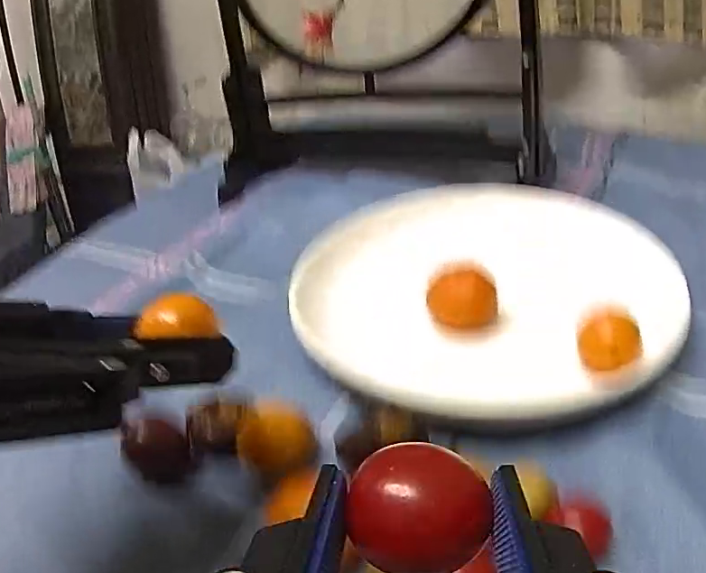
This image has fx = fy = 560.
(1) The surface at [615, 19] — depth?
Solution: Roughly 0.893 metres
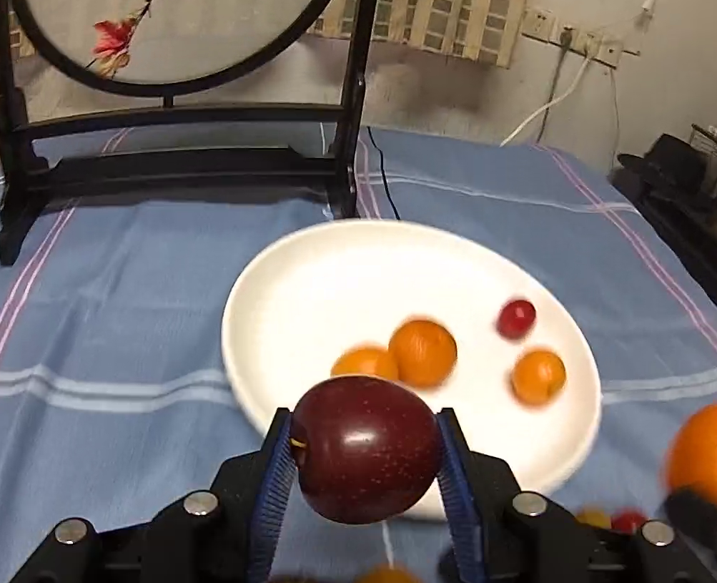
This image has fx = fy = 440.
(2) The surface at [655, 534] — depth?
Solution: Roughly 0.058 metres
